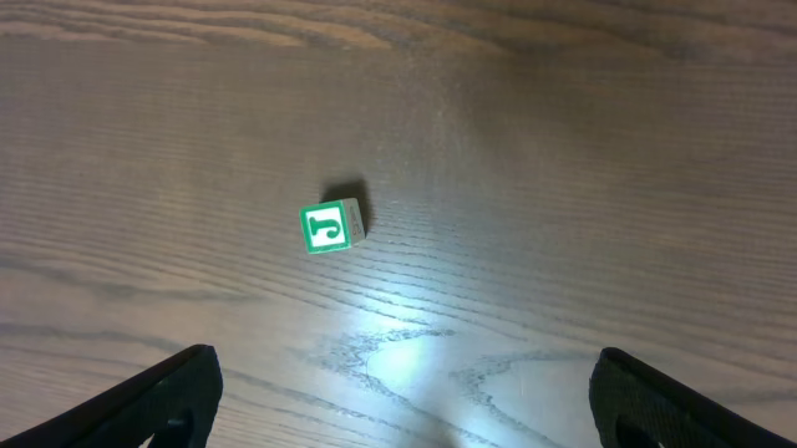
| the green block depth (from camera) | 0.247 m |
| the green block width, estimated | 0.038 m |
